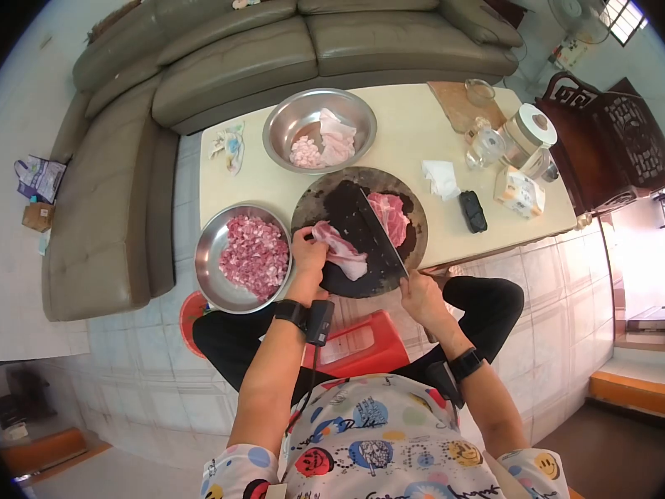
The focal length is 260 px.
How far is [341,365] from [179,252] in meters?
1.030

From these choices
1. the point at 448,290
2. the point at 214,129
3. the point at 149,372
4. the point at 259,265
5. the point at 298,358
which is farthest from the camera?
the point at 149,372

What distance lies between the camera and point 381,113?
717 millimetres

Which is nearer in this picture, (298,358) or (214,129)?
(298,358)

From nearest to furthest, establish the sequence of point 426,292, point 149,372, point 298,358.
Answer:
point 298,358 → point 426,292 → point 149,372

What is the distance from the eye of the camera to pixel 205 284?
592mm

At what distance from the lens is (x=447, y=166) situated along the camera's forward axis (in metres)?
0.639

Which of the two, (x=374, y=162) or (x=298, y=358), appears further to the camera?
(x=374, y=162)

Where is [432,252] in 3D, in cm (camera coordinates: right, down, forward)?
(25.6, 0.7, 62.0)

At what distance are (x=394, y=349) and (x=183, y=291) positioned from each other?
1.079m

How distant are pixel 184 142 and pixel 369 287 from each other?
151.6cm

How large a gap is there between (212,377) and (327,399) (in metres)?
0.907

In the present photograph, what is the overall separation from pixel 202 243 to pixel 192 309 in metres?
0.448

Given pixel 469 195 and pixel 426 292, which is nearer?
pixel 426 292

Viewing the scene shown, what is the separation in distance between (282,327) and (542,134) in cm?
77.4

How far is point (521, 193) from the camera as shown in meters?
0.546

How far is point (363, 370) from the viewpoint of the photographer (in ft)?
1.767

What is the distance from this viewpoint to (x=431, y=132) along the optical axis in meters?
0.679

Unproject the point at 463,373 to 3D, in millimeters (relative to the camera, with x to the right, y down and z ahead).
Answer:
(207, 195, 333)

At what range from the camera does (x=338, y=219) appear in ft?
1.937

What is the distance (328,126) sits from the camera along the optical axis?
2.188 feet

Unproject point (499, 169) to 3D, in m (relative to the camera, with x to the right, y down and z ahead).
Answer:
(0.519, -0.260, 0.648)

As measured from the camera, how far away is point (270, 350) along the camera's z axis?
336 millimetres
